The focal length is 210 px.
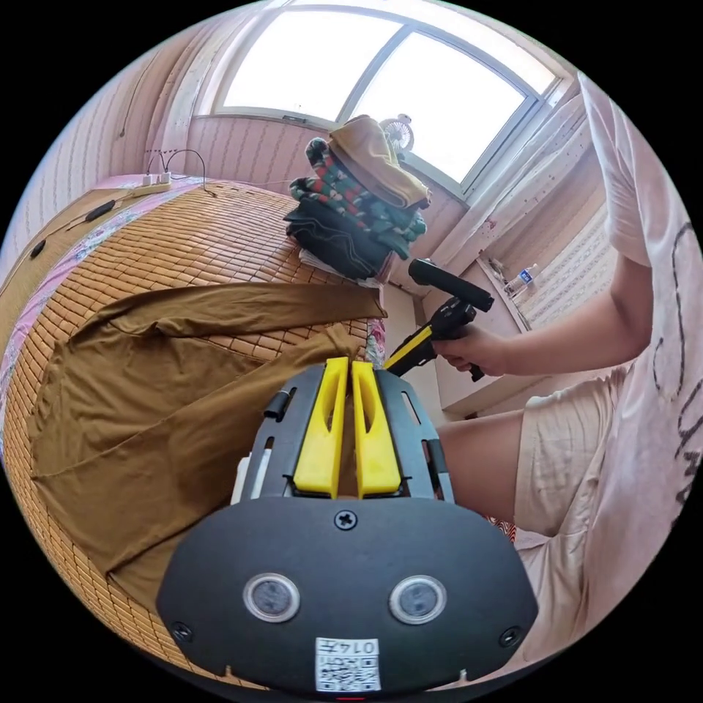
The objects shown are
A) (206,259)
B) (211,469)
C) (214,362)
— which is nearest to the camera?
(211,469)

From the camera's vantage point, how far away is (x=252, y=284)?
47.8 centimetres

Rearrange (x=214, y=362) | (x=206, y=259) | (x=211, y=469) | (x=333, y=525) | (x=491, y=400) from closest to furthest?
(x=333, y=525) → (x=211, y=469) → (x=214, y=362) → (x=206, y=259) → (x=491, y=400)

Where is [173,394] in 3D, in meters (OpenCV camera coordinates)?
(-0.304, 0.060, 0.260)

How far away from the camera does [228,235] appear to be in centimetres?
54.4

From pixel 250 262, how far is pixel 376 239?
371mm

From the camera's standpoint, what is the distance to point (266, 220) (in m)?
0.677

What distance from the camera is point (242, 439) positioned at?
27.9 centimetres

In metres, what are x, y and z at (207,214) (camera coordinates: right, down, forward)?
(-0.577, -0.556, 0.558)

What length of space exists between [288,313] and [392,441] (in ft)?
1.519

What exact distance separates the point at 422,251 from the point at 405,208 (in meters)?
1.557

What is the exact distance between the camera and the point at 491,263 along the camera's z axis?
4.861 feet

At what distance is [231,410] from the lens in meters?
0.289

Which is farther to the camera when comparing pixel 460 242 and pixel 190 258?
pixel 460 242

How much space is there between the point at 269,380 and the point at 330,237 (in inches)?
15.79

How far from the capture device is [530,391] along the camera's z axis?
1133 mm

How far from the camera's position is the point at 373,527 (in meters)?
0.044

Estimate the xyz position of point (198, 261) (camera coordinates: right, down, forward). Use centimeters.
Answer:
(-44.2, -27.0, 44.2)

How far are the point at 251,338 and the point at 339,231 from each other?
0.351m

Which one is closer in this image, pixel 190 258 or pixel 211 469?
pixel 211 469

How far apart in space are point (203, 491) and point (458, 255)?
6.711 feet

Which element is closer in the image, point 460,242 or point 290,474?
point 290,474

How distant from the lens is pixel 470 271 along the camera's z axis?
62.81 inches
